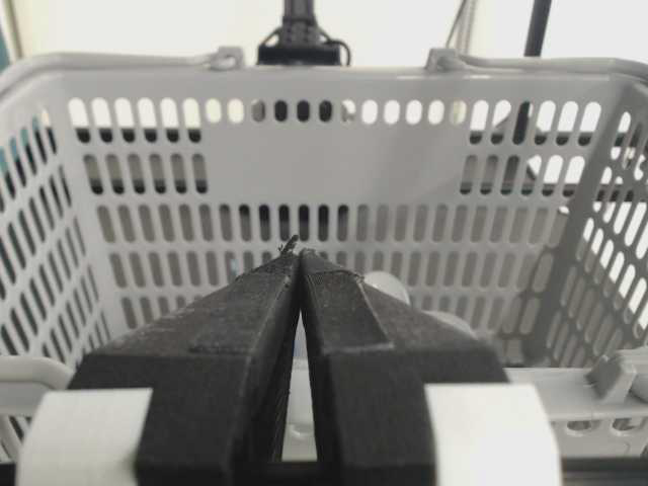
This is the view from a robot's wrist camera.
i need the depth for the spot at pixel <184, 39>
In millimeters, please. 1054
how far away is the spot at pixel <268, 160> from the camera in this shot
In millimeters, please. 489
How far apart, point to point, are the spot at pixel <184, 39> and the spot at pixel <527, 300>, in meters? 0.733
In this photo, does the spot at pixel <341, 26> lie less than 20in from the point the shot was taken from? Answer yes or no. no
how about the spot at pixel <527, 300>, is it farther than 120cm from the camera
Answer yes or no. no
